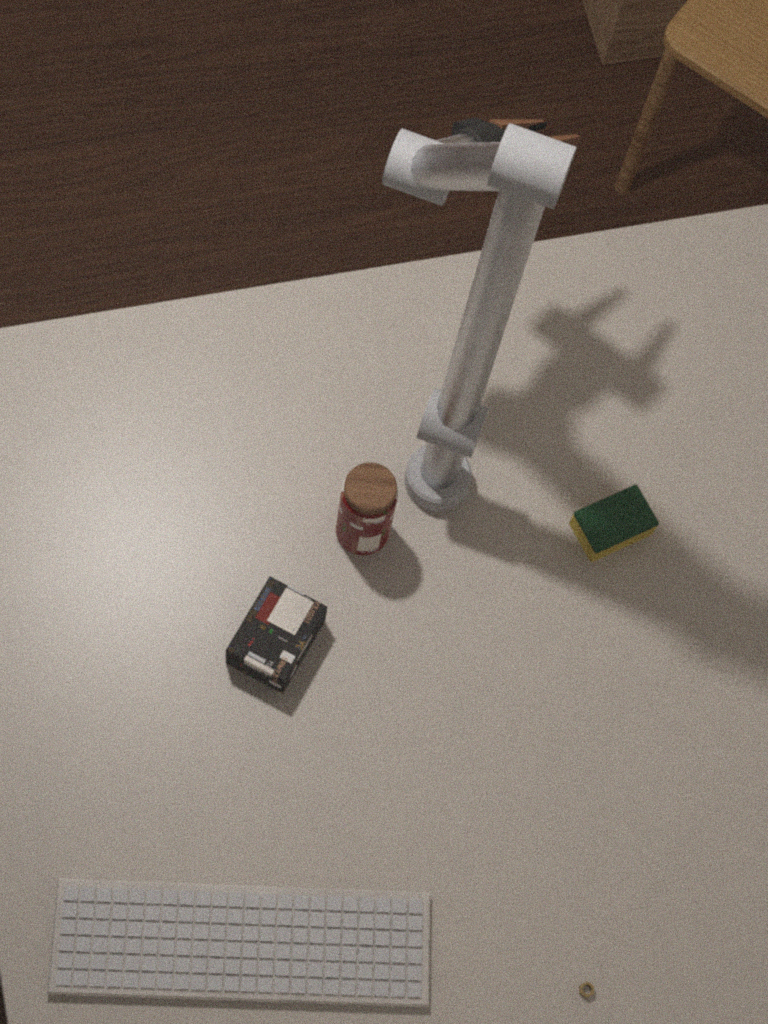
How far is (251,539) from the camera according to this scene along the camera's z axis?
2295 mm

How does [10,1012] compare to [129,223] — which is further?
[129,223]

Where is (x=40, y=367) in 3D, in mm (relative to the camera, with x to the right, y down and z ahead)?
(-445, -187, 2360)

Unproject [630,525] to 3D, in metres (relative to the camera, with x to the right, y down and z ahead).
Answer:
(0.311, 0.017, 2.301)

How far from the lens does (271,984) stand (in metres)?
2.079

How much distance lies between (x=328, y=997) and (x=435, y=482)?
639mm

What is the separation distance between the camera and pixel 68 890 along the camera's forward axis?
210.0 centimetres

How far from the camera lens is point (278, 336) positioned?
2.404 metres

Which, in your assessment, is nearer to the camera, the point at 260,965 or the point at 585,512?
the point at 260,965

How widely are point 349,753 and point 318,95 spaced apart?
164.5 cm

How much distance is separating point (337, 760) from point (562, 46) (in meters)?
1.836

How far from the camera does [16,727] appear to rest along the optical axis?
2.182 meters

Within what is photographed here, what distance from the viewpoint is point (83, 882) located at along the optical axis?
2107mm

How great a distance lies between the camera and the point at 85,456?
7.607 ft

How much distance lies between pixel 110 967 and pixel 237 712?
1.101ft

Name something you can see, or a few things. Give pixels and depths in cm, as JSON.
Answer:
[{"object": "box", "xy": [276, 635], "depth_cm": 219.0}, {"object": "keyboard", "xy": [240, 943], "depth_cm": 209.3}]

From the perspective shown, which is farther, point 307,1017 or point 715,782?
point 715,782

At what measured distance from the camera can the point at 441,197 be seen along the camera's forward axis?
197.7cm
